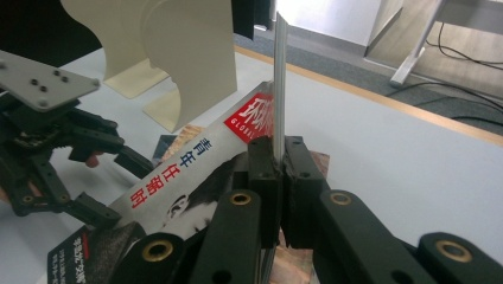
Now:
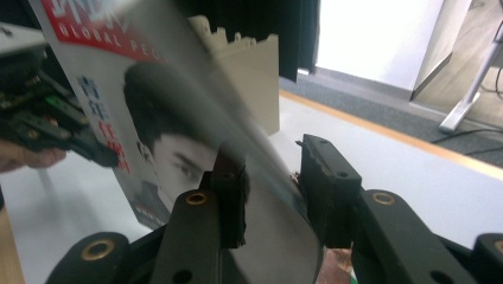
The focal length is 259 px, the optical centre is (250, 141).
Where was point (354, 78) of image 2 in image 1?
[311, 34]
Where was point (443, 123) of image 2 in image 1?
[393, 78]
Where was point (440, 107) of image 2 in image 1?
[391, 62]
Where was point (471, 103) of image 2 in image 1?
[417, 58]
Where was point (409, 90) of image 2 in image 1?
[364, 46]
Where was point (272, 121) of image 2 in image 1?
[229, 82]
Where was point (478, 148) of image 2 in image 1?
[422, 100]
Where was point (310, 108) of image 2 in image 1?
[269, 65]
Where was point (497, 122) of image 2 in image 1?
[438, 75]
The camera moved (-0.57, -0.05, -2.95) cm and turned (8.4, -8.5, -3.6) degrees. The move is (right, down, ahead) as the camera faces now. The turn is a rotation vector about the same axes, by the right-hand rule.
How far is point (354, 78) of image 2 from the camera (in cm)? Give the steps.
Match in image 1: (311, 34)
Lens distortion: small
Corrected for the turn = (311, 34) rotated by (-8.4, 8.5, 3.6) degrees = (355, 77)
Disparity in x = 355 - 354 = 1 px, too small to triangulate
Depth by eye ~ 183.6 cm
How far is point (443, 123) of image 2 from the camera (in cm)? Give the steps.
Match in image 1: (393, 78)
Lens distortion: small
Corrected for the turn = (393, 78) rotated by (-8.4, 8.5, 3.6) degrees = (447, 124)
Disparity in x = 447 - 443 = 4 px, too small to triangulate
Depth by eye ~ 141.8 cm
